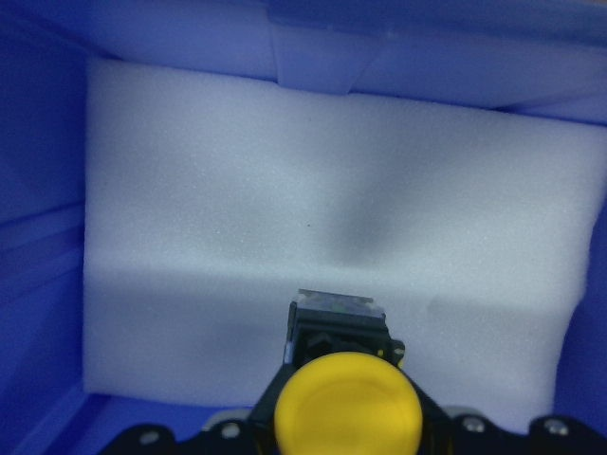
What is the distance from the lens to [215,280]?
0.756 ft

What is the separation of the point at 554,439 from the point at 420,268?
13.2 cm

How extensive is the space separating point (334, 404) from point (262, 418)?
20 millimetres

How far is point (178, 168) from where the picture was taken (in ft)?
0.724

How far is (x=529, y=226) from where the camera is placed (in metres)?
0.229

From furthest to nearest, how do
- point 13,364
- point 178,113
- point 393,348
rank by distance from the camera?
point 178,113
point 13,364
point 393,348

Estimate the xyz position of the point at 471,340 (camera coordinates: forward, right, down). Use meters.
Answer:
(0.239, 0.089, 0.063)

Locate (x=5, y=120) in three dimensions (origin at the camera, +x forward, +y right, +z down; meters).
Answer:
(0.162, -0.113, -0.039)

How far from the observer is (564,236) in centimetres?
23.0

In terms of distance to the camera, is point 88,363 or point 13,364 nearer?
point 13,364

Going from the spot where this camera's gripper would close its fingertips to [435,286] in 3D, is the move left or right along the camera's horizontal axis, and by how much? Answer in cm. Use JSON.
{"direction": "right", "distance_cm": 5.7}

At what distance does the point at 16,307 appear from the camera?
0.593 ft

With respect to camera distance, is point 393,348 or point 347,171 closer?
point 393,348

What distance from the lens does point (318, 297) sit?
18.0 centimetres

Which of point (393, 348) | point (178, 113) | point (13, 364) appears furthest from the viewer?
point (178, 113)

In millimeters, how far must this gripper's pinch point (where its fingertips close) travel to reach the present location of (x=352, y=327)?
25

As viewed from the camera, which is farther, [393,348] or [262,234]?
[262,234]

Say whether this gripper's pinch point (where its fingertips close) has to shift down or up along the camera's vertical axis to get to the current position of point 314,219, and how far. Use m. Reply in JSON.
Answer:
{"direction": "up", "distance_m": 0.063}

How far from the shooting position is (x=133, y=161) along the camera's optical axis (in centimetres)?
21.9

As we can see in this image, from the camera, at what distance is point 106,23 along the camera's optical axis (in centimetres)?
14.3

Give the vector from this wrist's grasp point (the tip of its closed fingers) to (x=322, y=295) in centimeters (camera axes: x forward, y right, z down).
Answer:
(2.5, -0.5, -3.0)

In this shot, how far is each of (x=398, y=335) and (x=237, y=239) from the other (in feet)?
0.331

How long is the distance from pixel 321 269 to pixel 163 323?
89 mm

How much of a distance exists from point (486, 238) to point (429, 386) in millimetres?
87

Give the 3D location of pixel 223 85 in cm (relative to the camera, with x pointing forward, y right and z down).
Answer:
(21.3, -4.2, -6.8)

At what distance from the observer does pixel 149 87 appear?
0.697ft

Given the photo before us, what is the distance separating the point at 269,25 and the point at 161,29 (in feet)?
0.160
